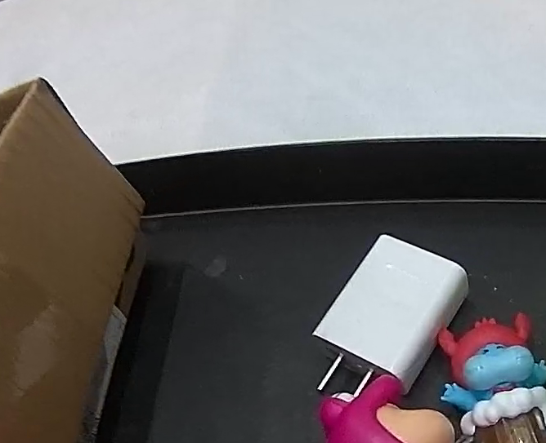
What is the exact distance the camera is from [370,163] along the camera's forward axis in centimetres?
24.3

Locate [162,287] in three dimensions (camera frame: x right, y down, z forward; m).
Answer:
(-0.049, 0.027, 0.262)

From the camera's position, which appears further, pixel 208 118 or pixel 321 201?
pixel 208 118

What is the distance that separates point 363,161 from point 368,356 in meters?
0.09

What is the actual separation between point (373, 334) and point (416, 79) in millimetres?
164

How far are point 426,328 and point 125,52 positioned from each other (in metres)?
0.33

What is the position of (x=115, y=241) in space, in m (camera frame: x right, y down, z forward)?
(-0.061, 0.006, 0.232)

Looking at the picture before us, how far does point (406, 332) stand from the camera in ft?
0.63

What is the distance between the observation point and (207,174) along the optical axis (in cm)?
26.8

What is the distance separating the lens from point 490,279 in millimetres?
214

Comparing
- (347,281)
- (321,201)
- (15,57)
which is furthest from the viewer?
(15,57)

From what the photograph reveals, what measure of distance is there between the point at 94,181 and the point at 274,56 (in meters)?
0.17

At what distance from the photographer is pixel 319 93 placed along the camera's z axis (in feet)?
1.06

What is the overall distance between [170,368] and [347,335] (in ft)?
0.25

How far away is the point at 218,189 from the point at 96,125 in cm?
15.0

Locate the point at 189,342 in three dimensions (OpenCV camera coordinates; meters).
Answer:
(-0.034, 0.047, 0.239)

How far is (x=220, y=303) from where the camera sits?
24.6 centimetres

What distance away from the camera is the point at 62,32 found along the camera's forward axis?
1.669 ft

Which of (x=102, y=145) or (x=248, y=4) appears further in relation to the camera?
(x=248, y=4)

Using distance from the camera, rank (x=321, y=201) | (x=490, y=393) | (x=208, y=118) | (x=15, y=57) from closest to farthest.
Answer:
(x=490, y=393), (x=321, y=201), (x=208, y=118), (x=15, y=57)

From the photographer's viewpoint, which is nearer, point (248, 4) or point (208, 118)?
point (208, 118)

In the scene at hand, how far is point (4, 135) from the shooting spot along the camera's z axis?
19.0 cm

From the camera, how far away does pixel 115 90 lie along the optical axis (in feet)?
1.31
